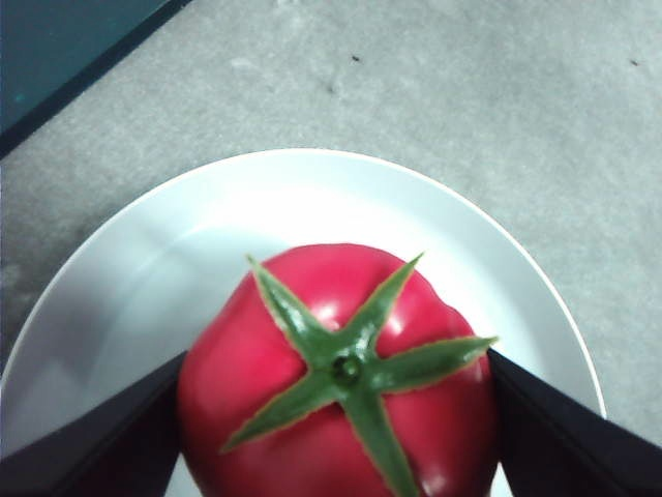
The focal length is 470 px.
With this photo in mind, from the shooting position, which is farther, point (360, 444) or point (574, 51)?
point (574, 51)

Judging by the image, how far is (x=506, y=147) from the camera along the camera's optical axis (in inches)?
8.99

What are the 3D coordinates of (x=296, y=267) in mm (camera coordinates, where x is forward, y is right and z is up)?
(113, -10, -5)

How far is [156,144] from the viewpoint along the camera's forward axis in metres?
0.19

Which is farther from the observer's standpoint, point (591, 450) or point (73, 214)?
point (73, 214)

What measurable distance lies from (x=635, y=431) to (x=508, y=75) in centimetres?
17.7

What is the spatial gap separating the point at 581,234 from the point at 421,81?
0.347 feet

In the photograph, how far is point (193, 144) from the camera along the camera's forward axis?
195mm

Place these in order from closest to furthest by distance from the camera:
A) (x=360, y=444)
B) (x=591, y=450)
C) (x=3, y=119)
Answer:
1. (x=591, y=450)
2. (x=360, y=444)
3. (x=3, y=119)

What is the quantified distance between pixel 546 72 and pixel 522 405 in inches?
8.56

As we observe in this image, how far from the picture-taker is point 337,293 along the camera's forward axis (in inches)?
4.27

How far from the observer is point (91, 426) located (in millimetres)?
86

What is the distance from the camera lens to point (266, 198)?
0.601 feet

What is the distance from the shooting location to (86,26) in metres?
0.20

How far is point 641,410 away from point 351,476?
0.505 ft

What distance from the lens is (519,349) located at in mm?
182

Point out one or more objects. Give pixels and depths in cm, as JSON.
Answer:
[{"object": "red tomato", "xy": [258, 363], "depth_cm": 10.2}, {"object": "white plate", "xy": [154, 258], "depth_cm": 16.6}]

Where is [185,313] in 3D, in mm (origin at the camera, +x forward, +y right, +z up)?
(164, -53, -22)
